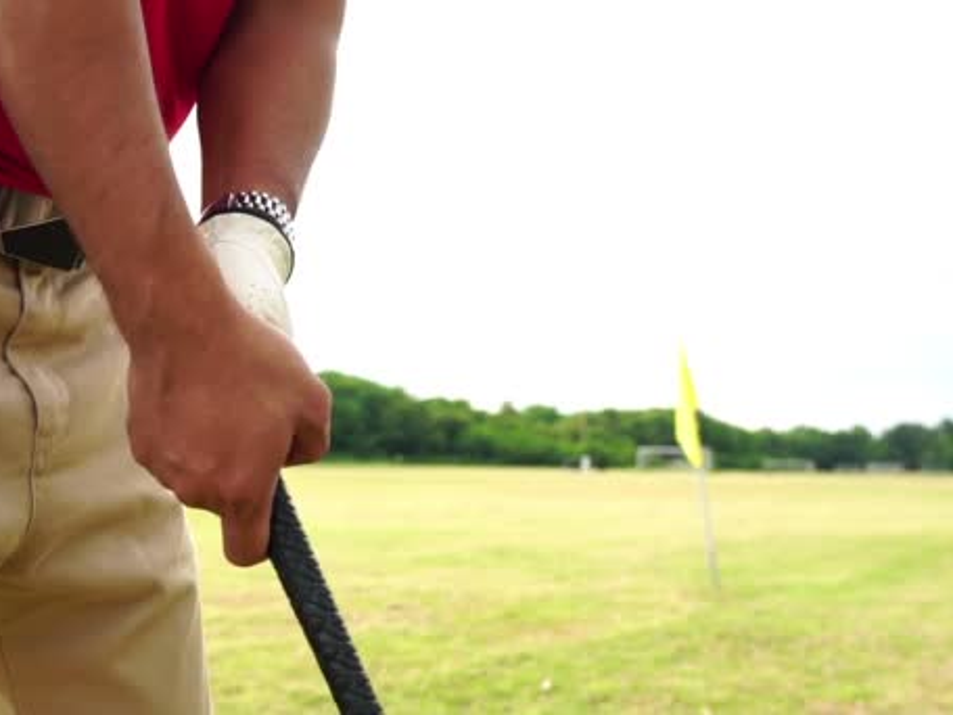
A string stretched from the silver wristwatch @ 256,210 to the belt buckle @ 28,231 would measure fifteen centimetres.
